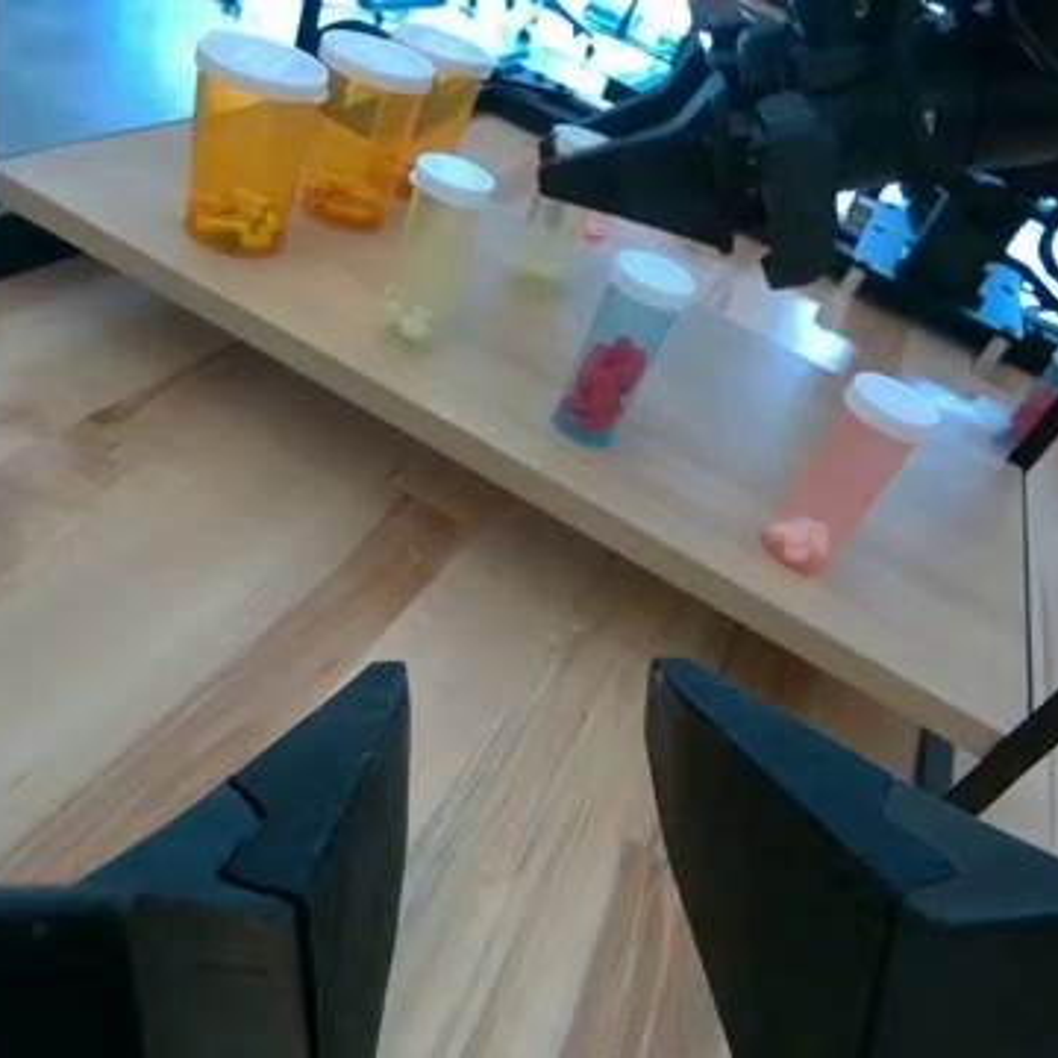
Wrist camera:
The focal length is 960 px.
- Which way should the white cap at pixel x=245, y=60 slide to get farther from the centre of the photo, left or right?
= left
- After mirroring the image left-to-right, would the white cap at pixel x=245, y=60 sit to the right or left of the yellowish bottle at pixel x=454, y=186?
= right
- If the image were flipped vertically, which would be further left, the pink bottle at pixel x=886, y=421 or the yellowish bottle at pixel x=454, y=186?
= the yellowish bottle
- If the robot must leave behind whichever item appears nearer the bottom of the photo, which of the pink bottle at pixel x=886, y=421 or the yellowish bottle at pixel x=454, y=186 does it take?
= the yellowish bottle
